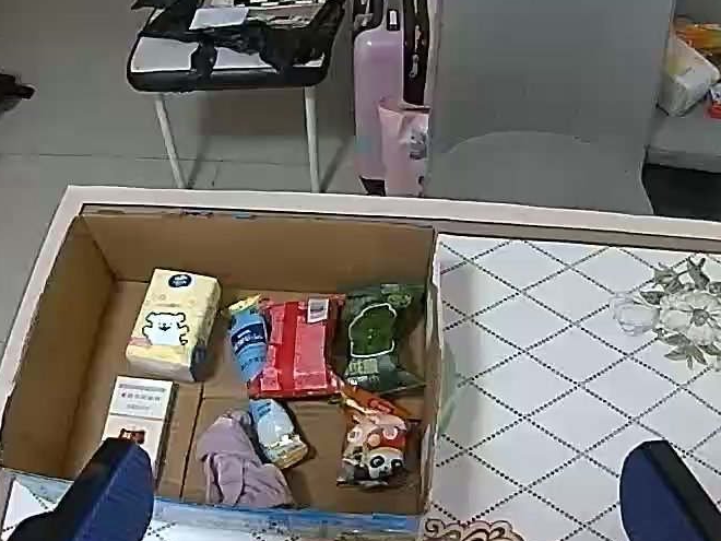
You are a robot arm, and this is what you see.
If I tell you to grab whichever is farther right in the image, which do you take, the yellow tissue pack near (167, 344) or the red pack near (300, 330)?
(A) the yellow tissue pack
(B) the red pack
(B) the red pack
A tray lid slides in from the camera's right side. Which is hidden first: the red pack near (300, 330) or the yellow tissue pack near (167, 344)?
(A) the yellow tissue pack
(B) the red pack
(B) the red pack
